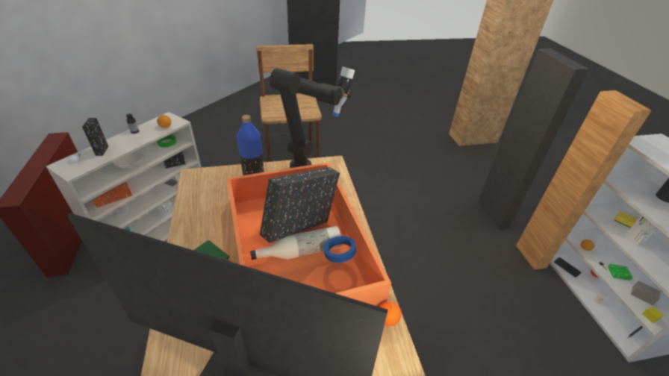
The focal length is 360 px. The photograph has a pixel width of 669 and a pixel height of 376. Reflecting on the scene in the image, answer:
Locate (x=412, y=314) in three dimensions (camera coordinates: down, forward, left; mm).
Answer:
(689, 1973, -425)

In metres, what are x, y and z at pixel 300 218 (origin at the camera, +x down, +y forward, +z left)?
(0.104, 1.220, 0.114)

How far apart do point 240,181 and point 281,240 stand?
0.321 metres

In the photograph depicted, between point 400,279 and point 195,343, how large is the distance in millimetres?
1476

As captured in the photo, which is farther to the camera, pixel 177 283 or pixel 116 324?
pixel 116 324

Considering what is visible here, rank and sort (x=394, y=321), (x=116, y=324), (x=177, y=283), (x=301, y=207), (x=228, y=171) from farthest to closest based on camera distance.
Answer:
(x=116, y=324) → (x=228, y=171) → (x=301, y=207) → (x=394, y=321) → (x=177, y=283)

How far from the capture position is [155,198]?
7.170 ft

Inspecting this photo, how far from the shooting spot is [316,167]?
4.716ft

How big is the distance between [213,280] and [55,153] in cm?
201.0

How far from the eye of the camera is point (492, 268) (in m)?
2.239

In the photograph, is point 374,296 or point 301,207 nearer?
point 374,296

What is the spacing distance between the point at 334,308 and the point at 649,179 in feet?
6.859

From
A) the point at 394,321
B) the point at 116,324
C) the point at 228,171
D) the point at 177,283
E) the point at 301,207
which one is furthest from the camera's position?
the point at 116,324

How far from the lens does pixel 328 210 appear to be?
132.6 centimetres

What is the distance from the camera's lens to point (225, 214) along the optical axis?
4.516 feet

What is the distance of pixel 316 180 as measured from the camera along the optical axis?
119.3cm

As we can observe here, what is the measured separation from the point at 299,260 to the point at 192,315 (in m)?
0.478

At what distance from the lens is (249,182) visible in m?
1.383

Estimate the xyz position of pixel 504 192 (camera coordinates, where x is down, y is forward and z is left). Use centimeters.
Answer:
(2.7, 239.1, -112.2)

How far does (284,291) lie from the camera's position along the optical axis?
601mm

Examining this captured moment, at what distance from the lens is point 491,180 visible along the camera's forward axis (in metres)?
2.515

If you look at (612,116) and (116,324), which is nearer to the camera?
(612,116)

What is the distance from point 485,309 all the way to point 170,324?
5.674 feet
